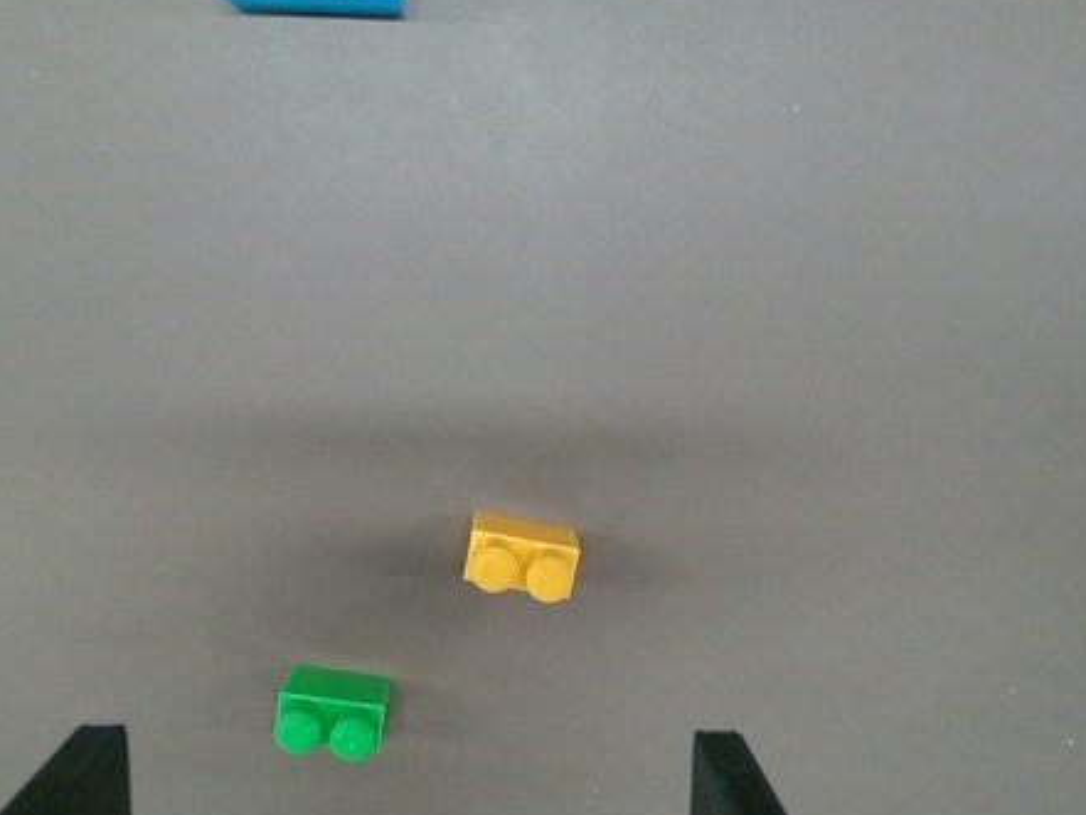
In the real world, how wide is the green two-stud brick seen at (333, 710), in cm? A gripper closing on the green two-stud brick seen at (333, 710) needs an opening of about 6.0 cm.
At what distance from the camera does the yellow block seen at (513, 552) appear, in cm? The yellow block seen at (513, 552) lies at roughly 53.9 cm from the camera.
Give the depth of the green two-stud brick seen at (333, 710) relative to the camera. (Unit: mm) Relative to the camera, the green two-stud brick seen at (333, 710) sits at a depth of 555 mm.
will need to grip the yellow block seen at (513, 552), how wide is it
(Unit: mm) The yellow block seen at (513, 552) has a width of 43 mm.
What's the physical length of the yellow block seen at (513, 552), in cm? In real life, the yellow block seen at (513, 552) is about 6.1 cm long.
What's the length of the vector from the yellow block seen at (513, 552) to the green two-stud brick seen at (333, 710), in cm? The real-world distance between the yellow block seen at (513, 552) and the green two-stud brick seen at (333, 710) is approximately 14.2 cm.
